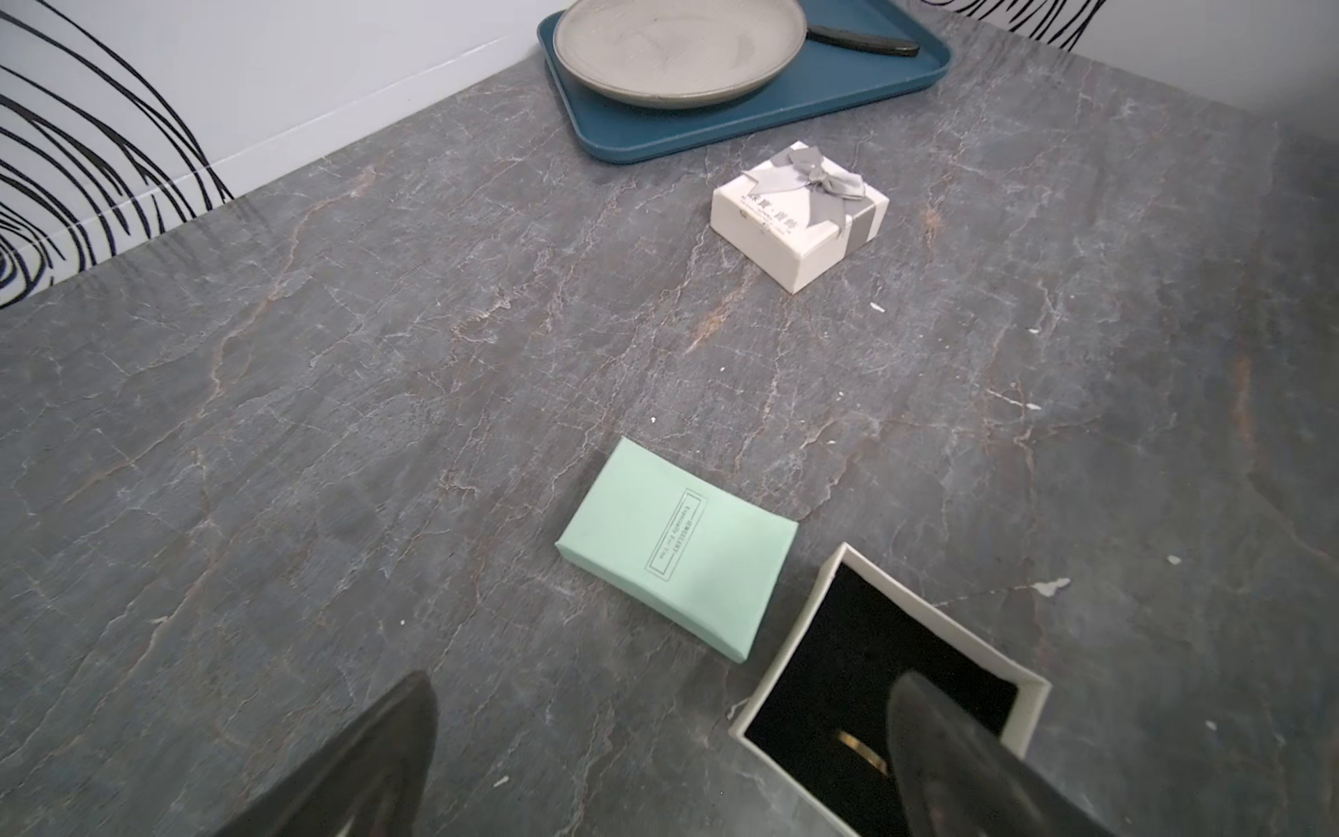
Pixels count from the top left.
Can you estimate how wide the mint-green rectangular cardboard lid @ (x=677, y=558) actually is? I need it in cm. That'd be about 4.9 cm.
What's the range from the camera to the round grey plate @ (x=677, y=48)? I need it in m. Somewhere near 0.392 m.
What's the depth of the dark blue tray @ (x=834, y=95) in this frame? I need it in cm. It's roughly 35.2 cm from the lens.
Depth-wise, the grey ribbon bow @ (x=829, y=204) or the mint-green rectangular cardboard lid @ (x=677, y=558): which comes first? I'd say the mint-green rectangular cardboard lid.
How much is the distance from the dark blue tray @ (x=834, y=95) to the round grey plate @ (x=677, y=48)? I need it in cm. They're about 13.9 cm apart.
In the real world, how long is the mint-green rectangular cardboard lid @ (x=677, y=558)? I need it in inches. I'd guess 3.1 in.
